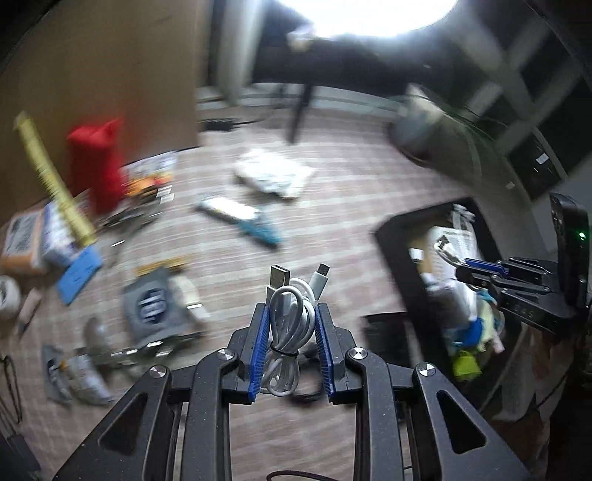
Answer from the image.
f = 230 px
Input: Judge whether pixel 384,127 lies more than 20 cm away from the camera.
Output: Yes.
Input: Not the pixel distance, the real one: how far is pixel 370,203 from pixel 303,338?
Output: About 27.4 cm apart.
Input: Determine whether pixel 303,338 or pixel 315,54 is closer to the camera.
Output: It's pixel 303,338.
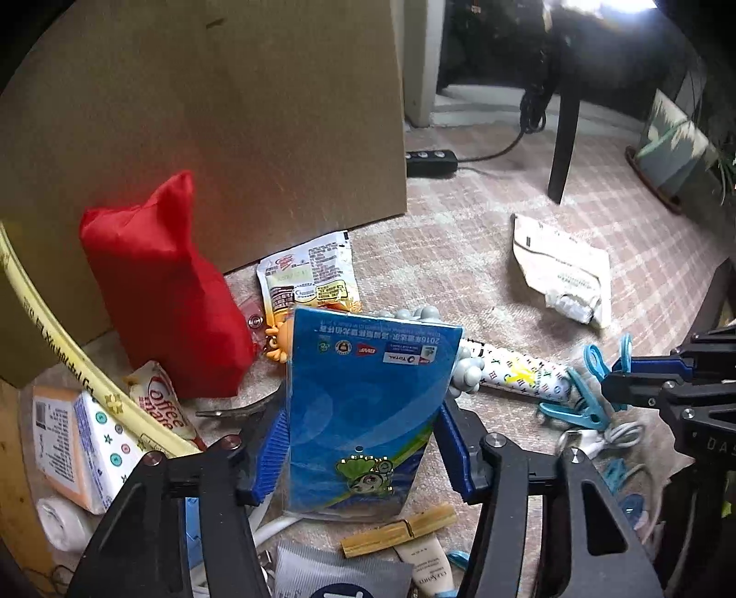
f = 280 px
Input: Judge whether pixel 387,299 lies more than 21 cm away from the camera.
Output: No.
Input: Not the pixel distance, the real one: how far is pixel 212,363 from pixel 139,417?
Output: About 6.5 cm apart.
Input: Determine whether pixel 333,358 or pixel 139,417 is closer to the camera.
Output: It's pixel 333,358.
